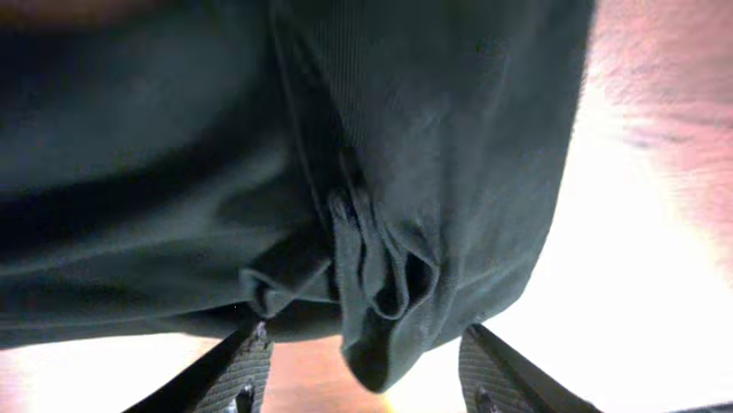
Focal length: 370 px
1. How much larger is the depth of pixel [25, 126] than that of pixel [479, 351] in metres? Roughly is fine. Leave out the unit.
0.05
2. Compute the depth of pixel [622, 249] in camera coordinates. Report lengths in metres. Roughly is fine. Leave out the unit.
0.22
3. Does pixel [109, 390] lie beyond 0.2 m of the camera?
yes
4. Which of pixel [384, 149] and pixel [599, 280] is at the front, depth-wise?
pixel [384, 149]
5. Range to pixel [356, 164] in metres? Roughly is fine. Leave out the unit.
0.15
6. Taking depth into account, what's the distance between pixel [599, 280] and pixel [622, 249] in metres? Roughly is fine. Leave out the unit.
0.03
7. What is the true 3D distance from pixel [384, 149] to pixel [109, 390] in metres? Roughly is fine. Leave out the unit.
0.26
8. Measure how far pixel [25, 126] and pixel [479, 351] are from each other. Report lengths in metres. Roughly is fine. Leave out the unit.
0.17
